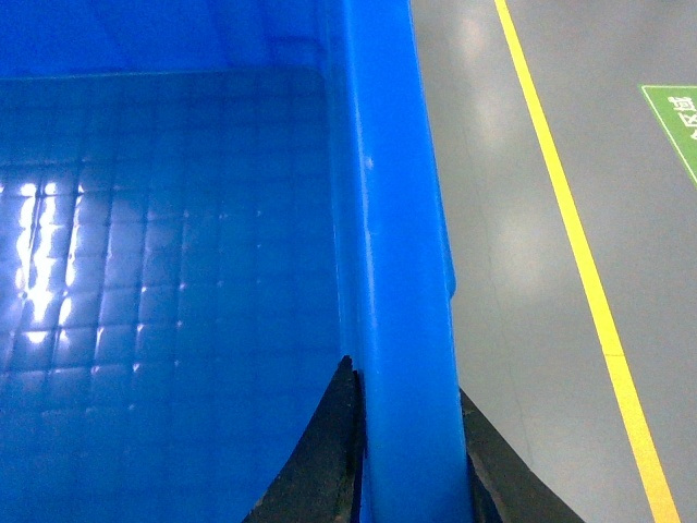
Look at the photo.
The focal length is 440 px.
### Estimate the camera's range to the surface at (415, 489).
A: 3 cm
B: 1 cm
C: 7 cm
D: 15 cm
C

### Quick check: how far is the surface at (45, 141) from the surface at (425, 204)?
A: 15 cm
B: 29 cm
C: 8 cm
D: 4 cm
B

### how far away is the surface at (117, 68) from the camera in this shot
A: 42 cm
B: 27 cm
B

### Tell me how far into the scene the surface at (45, 141) sits, measured from the camera.
A: 15 cm
B: 27 cm
C: 8 cm
B

### Quick one: depth of the surface at (192, 490)?
A: 21 cm
B: 37 cm
A

### Looking at this photo, what's the depth of the surface at (249, 344)?
A: 23 cm
B: 15 cm
A

